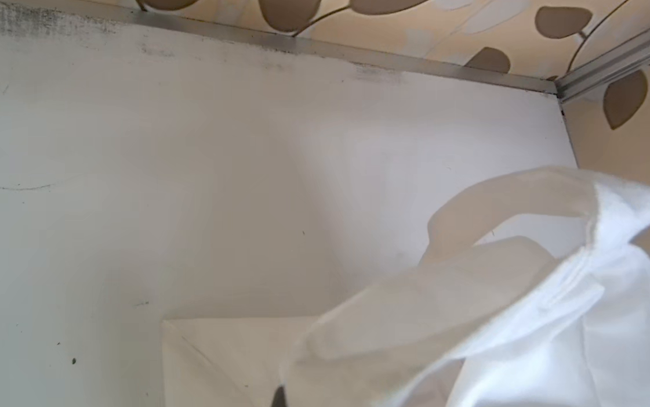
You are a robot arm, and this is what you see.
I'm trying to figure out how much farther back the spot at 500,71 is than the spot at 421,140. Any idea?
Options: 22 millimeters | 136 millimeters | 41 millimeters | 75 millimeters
136 millimeters
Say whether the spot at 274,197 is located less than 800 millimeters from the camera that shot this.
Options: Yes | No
Yes
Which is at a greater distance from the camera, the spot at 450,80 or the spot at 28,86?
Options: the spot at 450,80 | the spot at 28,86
the spot at 450,80
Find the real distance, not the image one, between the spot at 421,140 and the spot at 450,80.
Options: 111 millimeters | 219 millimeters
111 millimeters
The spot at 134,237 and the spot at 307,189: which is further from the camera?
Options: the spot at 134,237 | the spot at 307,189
the spot at 307,189
